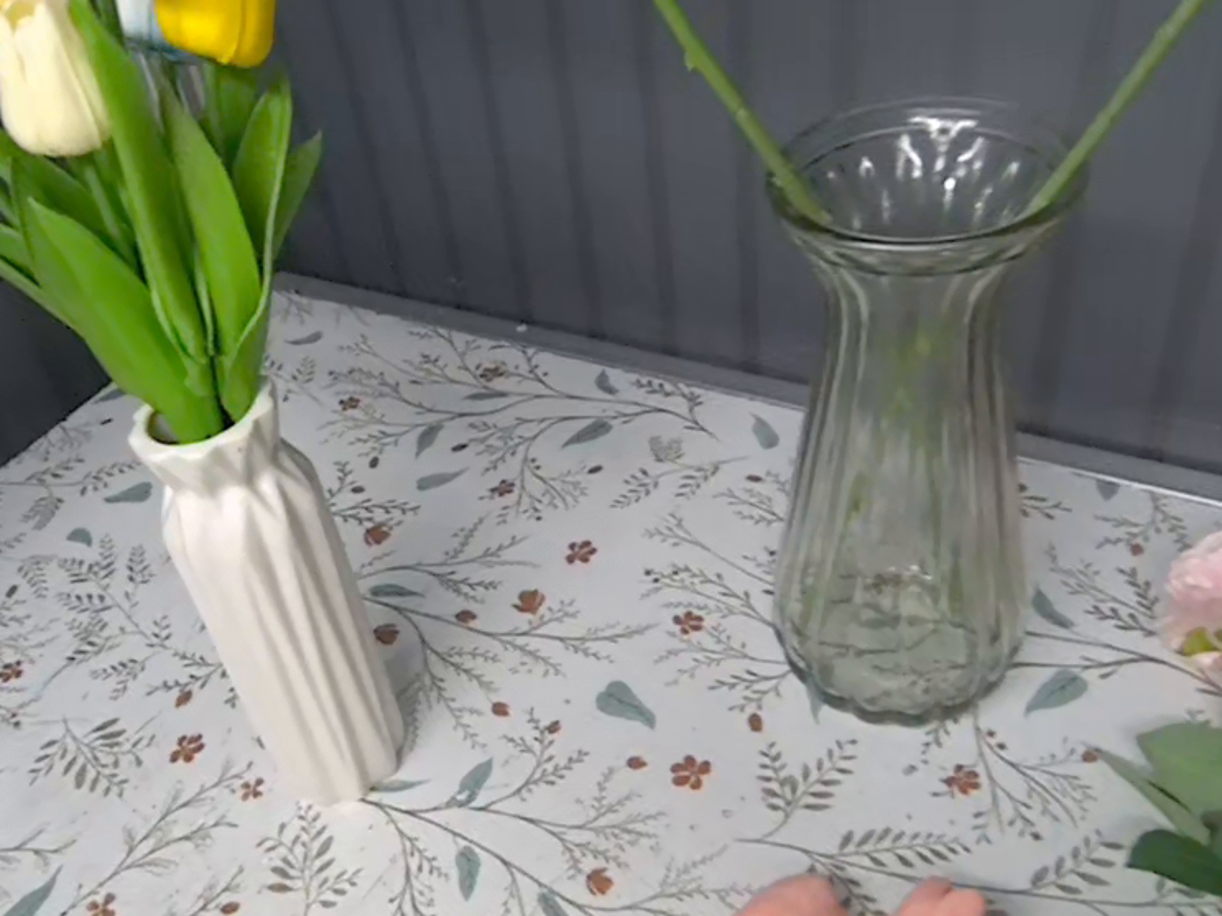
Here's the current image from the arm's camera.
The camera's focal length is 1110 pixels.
- the white vase grip opening: 56 mm.
